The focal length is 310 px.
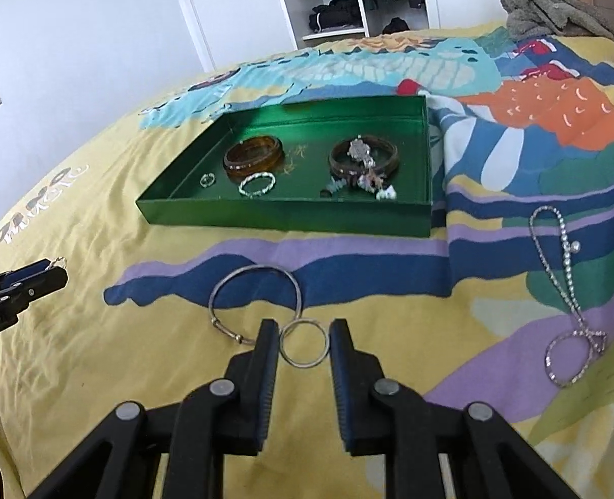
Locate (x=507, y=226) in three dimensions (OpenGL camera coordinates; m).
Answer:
(0.150, 0.017, -0.198)

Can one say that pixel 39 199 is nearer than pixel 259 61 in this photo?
Yes

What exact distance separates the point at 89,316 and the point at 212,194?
192 mm

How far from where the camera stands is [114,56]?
152.1cm

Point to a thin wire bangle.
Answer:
(256,304)

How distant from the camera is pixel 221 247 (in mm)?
264

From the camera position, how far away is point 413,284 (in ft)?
0.654

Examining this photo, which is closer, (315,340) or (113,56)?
(315,340)

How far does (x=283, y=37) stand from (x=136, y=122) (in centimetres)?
165.4

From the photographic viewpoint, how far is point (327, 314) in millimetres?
204

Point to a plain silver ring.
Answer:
(304, 343)

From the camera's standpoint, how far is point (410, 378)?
6.12 inches

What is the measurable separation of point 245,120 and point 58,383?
1.397 feet

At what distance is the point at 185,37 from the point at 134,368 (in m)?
2.727

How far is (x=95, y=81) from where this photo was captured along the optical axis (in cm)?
145.3

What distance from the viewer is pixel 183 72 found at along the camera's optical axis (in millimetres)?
2109

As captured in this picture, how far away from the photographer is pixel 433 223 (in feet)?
0.757

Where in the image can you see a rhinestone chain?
[563,289]

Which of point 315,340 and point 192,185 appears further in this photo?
point 192,185

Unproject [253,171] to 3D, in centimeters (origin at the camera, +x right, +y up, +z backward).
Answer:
(-6.1, 8.8, -34.2)
